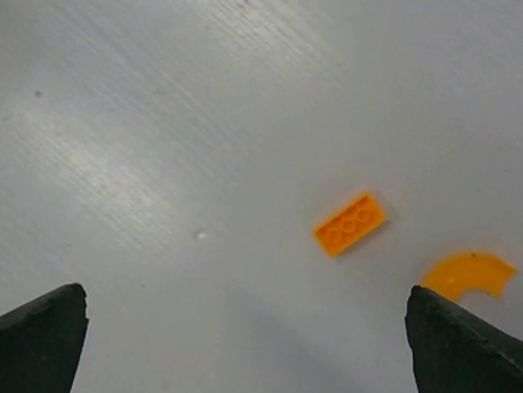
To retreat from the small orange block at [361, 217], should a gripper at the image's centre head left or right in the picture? left
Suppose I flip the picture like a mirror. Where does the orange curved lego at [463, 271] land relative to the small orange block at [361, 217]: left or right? left
